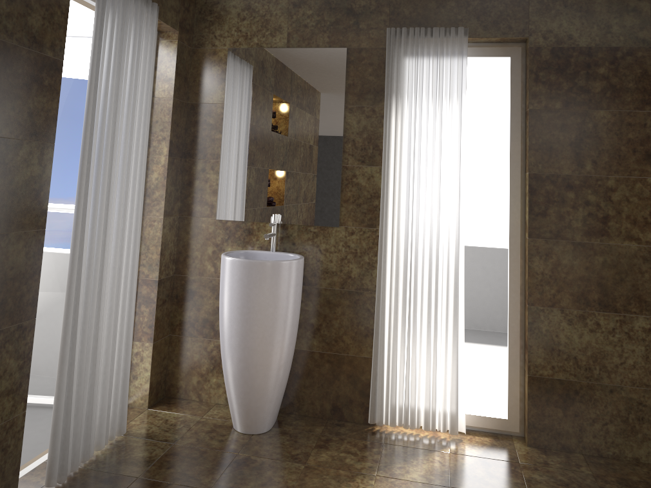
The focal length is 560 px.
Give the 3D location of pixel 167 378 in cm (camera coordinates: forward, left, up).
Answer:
(363, 95, -79)

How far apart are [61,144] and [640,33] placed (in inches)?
134

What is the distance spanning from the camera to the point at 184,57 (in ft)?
10.9

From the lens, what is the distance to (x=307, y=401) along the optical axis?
3459 mm

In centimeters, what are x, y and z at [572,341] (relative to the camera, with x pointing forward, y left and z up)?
(313, -130, -50)

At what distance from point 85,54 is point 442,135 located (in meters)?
2.22

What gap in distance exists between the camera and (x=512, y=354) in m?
3.30

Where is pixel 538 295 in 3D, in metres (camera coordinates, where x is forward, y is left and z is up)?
(3.14, -1.15, -0.27)

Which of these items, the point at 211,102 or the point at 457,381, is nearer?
the point at 457,381

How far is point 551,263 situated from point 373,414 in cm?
127

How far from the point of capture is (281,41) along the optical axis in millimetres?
3293

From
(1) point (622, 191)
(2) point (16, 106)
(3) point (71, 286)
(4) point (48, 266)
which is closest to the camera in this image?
(2) point (16, 106)

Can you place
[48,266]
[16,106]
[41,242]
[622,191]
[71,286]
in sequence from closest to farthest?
[16,106], [41,242], [71,286], [622,191], [48,266]

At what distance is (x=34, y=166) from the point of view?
223cm

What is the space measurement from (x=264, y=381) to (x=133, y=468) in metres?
0.70

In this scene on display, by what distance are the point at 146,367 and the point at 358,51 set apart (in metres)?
2.21

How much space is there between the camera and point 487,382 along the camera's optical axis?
427 centimetres

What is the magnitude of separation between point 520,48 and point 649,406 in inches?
78.2

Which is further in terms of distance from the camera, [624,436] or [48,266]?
[48,266]

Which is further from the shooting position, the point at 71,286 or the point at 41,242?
the point at 71,286

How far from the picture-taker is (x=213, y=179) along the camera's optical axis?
11.4 feet

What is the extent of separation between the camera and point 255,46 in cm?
333

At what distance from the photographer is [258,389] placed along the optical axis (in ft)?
10.2
